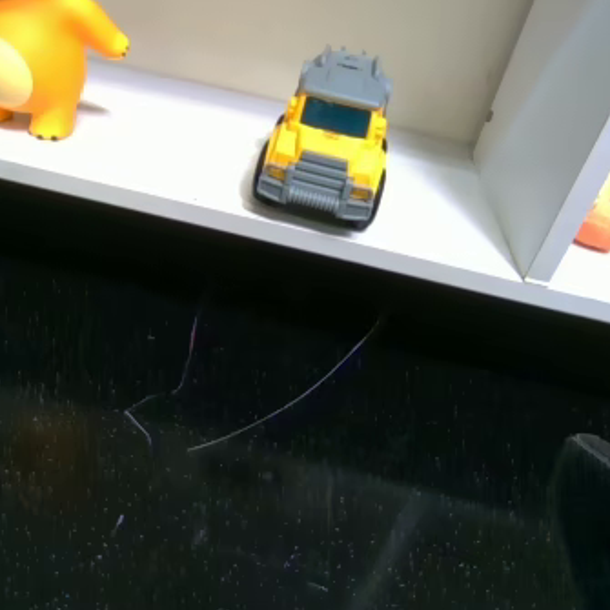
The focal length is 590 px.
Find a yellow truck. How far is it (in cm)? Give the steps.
Location: (317, 177)
Opposite edges: (281, 119), (386, 148)
Span in pixels = sqrt((386 - 281)**2 + (148 - 119)**2) = 109 px
Actual span ~ 5.2 cm
Distance from the camera = focal length * actual span / span in pixels = 590 * 5.2 / 109 = 28.1 cm
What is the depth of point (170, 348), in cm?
34.8
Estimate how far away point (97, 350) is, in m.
0.337
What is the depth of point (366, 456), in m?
0.304
